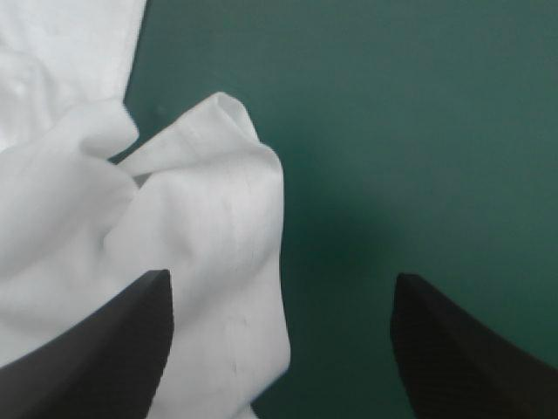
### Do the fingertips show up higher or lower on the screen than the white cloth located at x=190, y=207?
Lower.

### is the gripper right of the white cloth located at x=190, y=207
Yes.

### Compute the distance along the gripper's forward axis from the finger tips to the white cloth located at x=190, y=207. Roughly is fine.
0.05 meters.

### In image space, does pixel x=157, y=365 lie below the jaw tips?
Yes.

